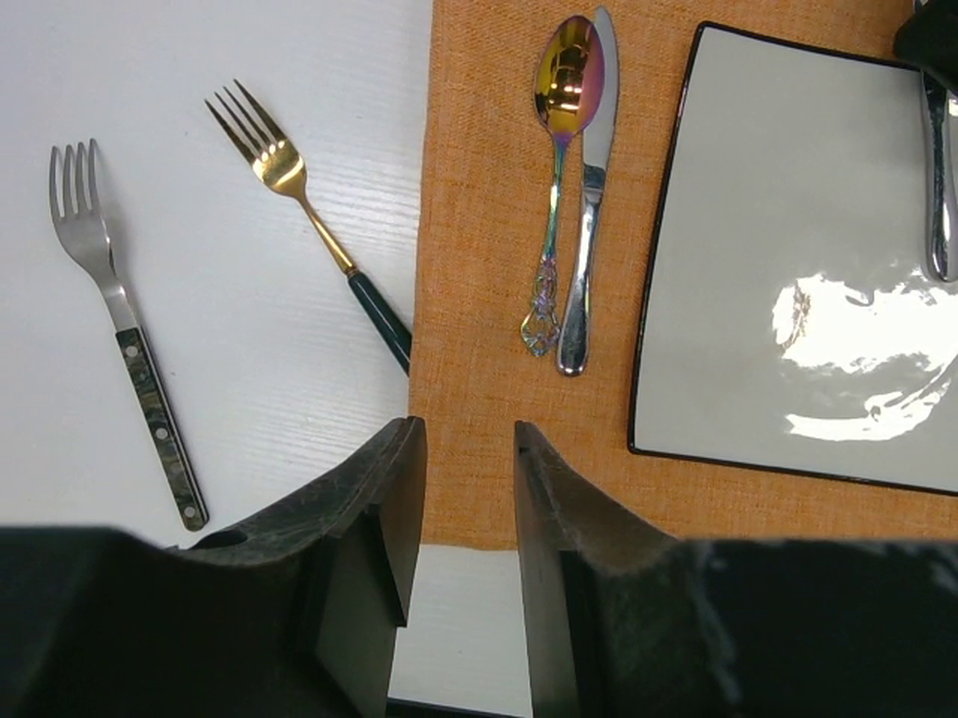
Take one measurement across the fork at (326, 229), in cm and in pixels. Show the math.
Real size ≈ 15.3 cm
Opposite edges: (232, 104), (411, 342)
Size in pixels = sqrt((411 - 232)^2 + (342 - 104)^2) = 298 px
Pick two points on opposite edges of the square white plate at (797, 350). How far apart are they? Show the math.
Real size ≈ 21.5 cm
Opposite edges: (790, 470), (843, 56)
Size in pixels = sqrt((843 - 790)^2 + (470 - 56)^2) = 417 px
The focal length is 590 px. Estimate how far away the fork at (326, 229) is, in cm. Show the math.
Depth = focal length * real size / size in pixels = 590 * 15.3 / 298 = 30.3 cm
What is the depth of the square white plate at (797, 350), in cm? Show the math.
Depth = focal length * real size / size in pixels = 590 * 21.5 / 417 = 30.4 cm
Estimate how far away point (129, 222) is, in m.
0.30
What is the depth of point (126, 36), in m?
0.29
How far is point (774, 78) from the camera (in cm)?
29.1
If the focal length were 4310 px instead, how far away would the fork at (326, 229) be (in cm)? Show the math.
Depth = focal length * real size / size in pixels = 4310 * 15.3 / 298 = 221.3 cm
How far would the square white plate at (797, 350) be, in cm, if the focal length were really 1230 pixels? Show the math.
Depth = focal length * real size / size in pixels = 1230 * 21.5 / 417 = 63.4 cm
